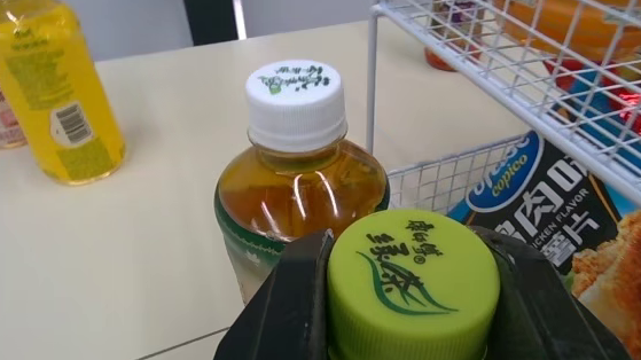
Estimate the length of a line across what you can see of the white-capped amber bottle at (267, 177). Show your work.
Real size ~ 5.0 cm
Edge pixels: (214, 203), (347, 140)
Size in the image = sqrt((347 - 214)**2 + (203 - 140)**2) = 147 px
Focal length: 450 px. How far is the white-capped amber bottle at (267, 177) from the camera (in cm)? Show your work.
Distance from the camera = focal length * real size / size in the image = 450 * 5.0 / 147 = 15.3 cm
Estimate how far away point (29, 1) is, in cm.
27.2
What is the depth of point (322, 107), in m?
0.13
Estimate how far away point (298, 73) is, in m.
0.14
